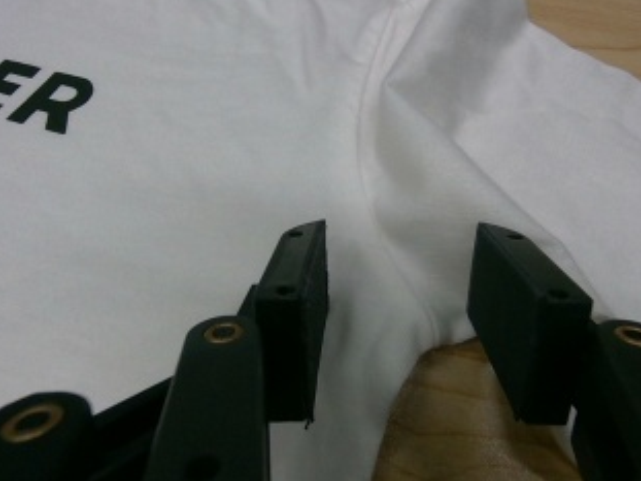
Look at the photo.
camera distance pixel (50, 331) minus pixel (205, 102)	-1.1 in
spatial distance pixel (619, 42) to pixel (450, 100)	3.2 in
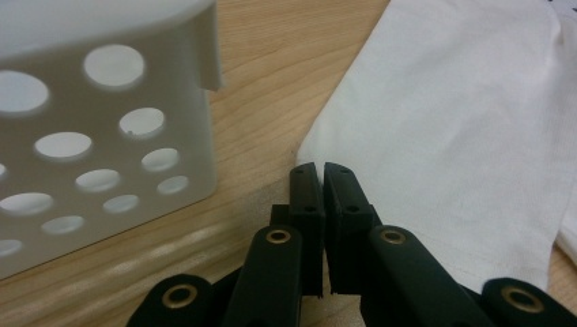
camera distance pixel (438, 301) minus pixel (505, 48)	-5.4 in
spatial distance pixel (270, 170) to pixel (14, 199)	3.1 in
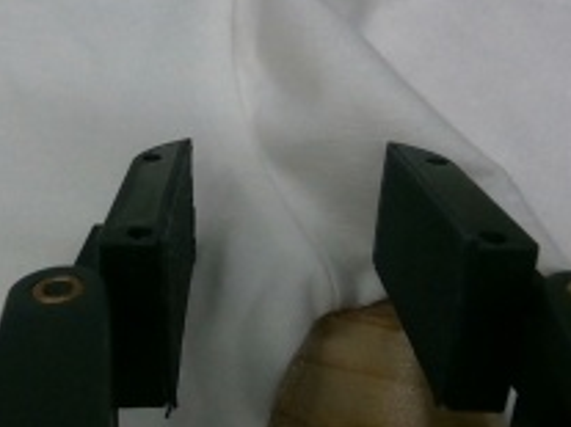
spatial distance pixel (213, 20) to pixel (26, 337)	3.4 in
